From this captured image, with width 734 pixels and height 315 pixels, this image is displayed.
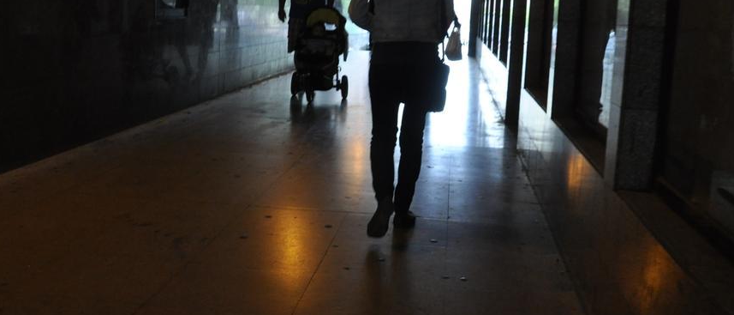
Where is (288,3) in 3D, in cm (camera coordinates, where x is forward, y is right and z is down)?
(1724, -136, -267)

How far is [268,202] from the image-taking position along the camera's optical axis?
20.0 ft

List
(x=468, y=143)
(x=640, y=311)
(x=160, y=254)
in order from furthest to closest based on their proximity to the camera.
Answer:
(x=468, y=143) > (x=160, y=254) > (x=640, y=311)

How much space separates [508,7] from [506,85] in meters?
2.10

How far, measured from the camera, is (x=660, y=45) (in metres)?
3.74

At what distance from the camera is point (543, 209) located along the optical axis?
605 centimetres

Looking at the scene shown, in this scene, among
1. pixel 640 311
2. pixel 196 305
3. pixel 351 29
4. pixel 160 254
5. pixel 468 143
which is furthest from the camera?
pixel 351 29

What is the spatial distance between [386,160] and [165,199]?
153cm

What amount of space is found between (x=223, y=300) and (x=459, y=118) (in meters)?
7.44

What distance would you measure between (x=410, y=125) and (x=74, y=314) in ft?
7.11

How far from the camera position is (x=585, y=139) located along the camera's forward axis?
519cm

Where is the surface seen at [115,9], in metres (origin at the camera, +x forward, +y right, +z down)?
(8.60, -2.16, -1.27)

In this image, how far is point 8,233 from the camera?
5.10 metres

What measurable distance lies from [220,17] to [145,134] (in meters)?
3.77

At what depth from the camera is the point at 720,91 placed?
10.1 ft

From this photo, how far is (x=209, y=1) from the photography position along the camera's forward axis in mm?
11786

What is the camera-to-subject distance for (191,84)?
37.1 feet

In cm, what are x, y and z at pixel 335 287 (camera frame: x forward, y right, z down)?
(433, -14, 56)

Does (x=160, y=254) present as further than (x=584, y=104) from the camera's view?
No

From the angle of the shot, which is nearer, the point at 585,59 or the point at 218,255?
the point at 218,255

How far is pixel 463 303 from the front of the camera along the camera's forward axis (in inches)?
165

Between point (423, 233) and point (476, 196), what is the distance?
1159mm

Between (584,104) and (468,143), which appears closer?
(584,104)
